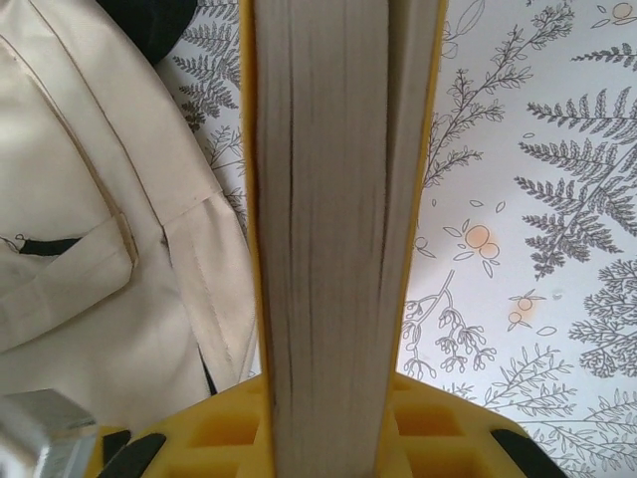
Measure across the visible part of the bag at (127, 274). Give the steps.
Physical size ~ 26.1 cm
Endpoints: (127, 39), (127, 425)
Apparent size = 425 - 39 = 386 px
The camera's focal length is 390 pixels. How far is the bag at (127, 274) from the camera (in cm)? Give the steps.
Distance = focal length * physical size / apparent size = 390 * 26.1 / 386 = 26.4 cm
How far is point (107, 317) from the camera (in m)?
0.268
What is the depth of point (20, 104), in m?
0.245
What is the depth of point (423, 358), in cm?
22.5
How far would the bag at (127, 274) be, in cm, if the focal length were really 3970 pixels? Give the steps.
Distance = focal length * physical size / apparent size = 3970 * 26.1 / 386 = 268.4 cm
